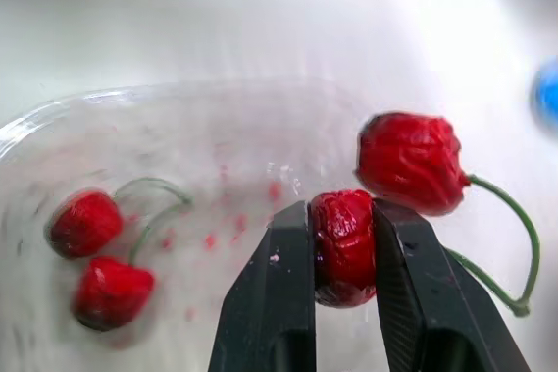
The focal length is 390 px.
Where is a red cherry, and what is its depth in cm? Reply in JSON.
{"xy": [87, 220], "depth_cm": 16.6}
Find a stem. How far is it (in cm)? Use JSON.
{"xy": [166, 186], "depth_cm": 19.8}
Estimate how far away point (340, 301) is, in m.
0.088
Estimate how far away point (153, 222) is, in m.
0.191
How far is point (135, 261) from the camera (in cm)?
18.4
